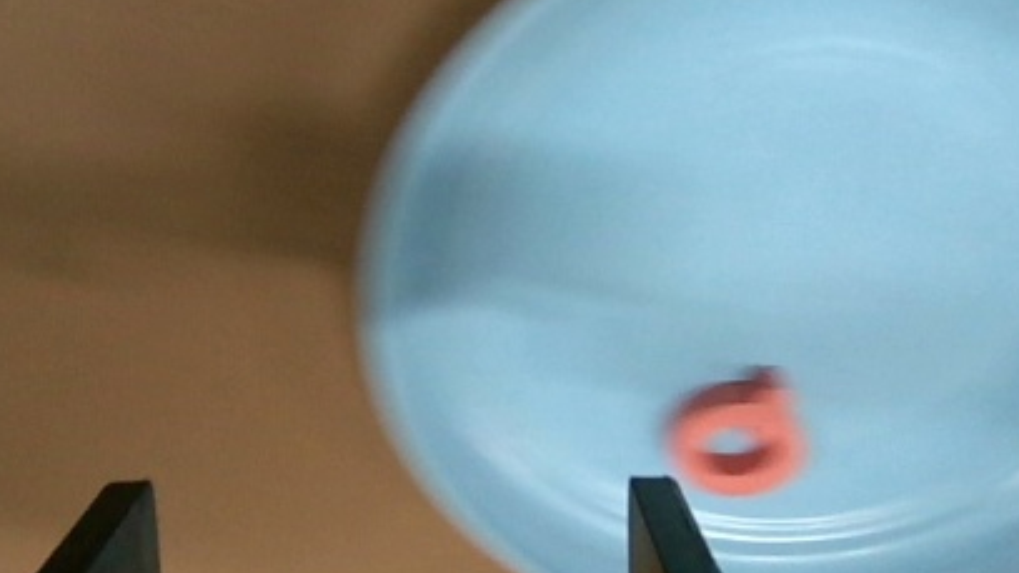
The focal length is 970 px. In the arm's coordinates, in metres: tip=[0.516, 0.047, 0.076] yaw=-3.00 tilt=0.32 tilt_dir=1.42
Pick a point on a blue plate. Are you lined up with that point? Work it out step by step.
Blue plate: at (887, 136)
Spot straight below the gripper: (432, 302)
Gap right in the picture ≈ 0.098 m
Gap up in the picture ≈ 0.038 m
Picture right, in the arm's axes = (cos(yaw), sin(yaw)) = (cos(-3.00), sin(-3.00)) = (-0.990, -0.141)
Picture up, in the arm's axes = (-sin(yaw), cos(yaw)) = (0.141, -0.990)
Move = gap right × picture right + gap up × picture up = 0.098 × (-0.990, -0.141) + 0.038 × (0.141, -0.990) = (-0.092, -0.051) m
New position = tip + move = (0.516, 0.047) + (-0.092, -0.051) = (0.424, -0.004) m
Distance to move = √((-0.092)² + (-0.051)²) = 0.105 m
Lined up (within 0.02 m)? 0.105 ≥ 0.02, so no
